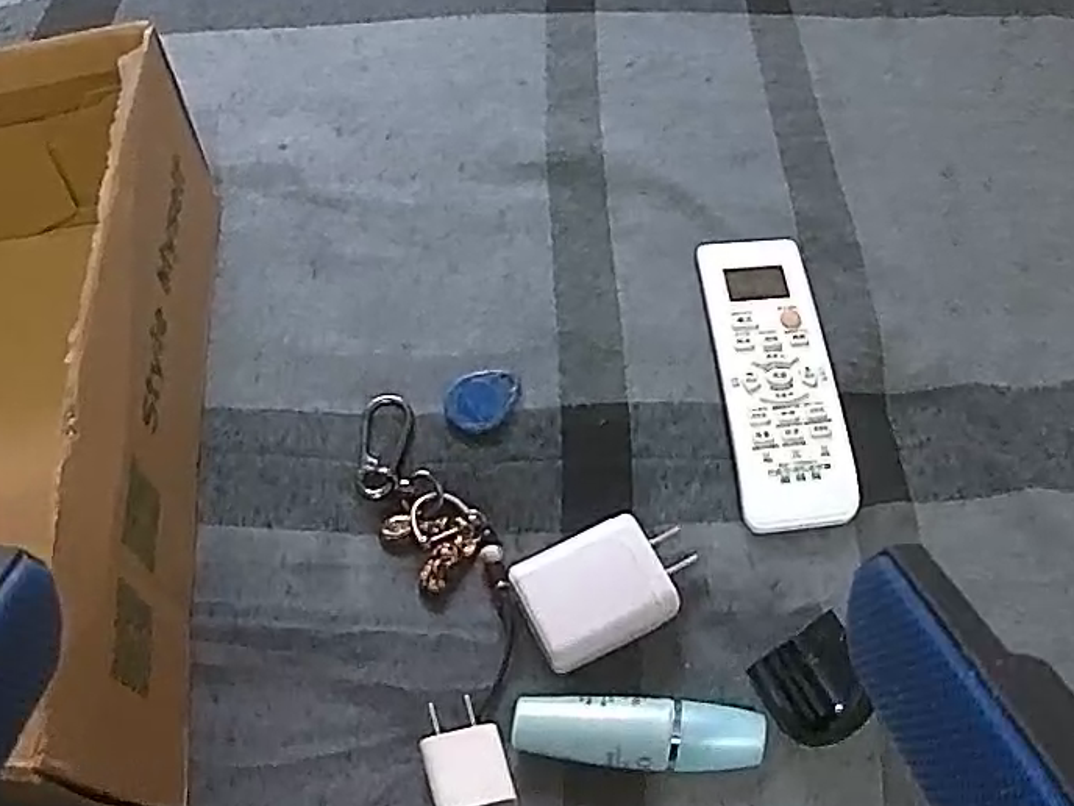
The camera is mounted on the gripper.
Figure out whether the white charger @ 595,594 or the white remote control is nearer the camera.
white charger

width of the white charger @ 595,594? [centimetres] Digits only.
5.1

